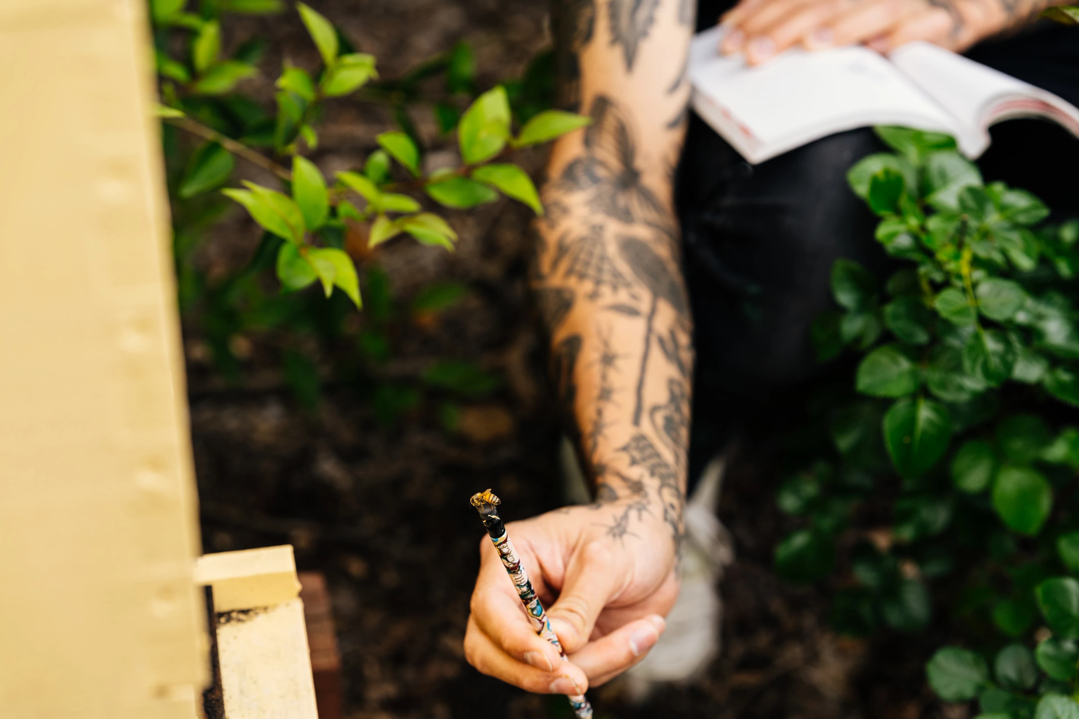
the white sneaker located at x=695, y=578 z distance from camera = 0.888 meters.
